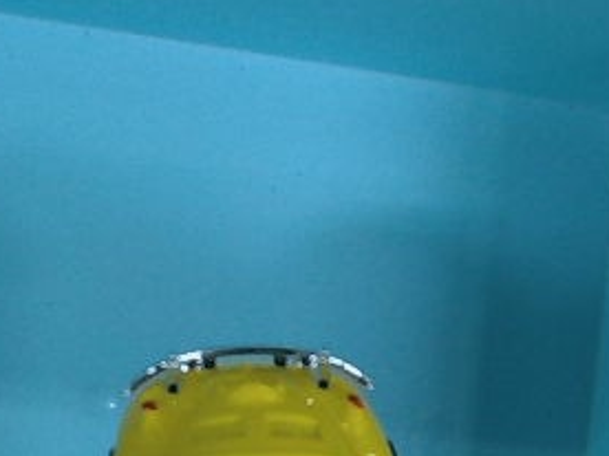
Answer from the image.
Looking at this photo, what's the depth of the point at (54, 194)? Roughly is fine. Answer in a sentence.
In this image, the depth of the point at (54, 194) is roughly 30 centimetres.
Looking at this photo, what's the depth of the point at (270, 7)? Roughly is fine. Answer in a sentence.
In this image, the depth of the point at (270, 7) is roughly 27 centimetres.
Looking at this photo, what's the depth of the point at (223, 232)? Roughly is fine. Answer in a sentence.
In this image, the depth of the point at (223, 232) is roughly 30 centimetres.
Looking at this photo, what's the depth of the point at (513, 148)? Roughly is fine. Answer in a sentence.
In this image, the depth of the point at (513, 148) is roughly 33 centimetres.
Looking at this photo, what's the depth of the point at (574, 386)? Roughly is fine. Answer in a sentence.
In this image, the depth of the point at (574, 386) is roughly 32 centimetres.
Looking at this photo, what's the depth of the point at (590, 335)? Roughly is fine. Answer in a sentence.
In this image, the depth of the point at (590, 335) is roughly 33 centimetres.
